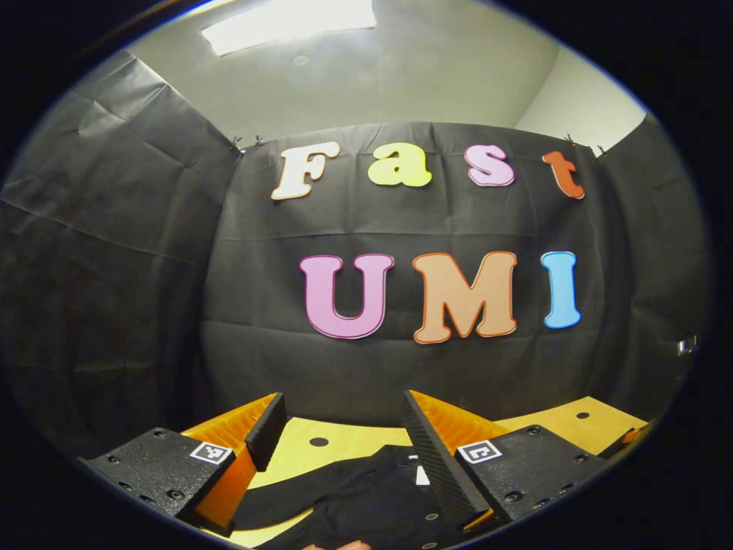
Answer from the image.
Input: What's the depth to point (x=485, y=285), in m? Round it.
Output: about 0.65m
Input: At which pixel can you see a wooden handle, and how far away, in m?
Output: I can't spot any wooden handle.
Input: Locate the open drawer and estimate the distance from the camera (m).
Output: The camera can't see the open drawer from here.
